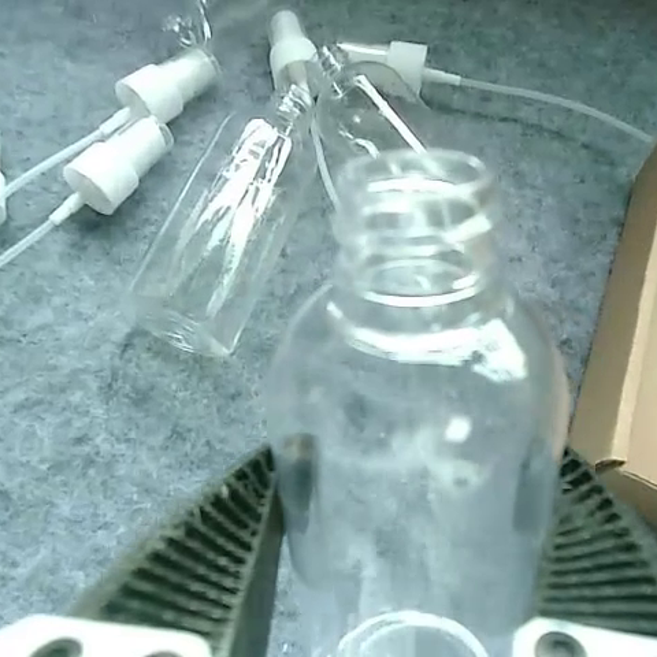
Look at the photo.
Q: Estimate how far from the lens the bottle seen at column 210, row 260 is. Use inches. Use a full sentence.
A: The depth of the bottle seen at column 210, row 260 is 9.7in.
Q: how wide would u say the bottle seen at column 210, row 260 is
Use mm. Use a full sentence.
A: The bottle seen at column 210, row 260 is roughly 47mm across.
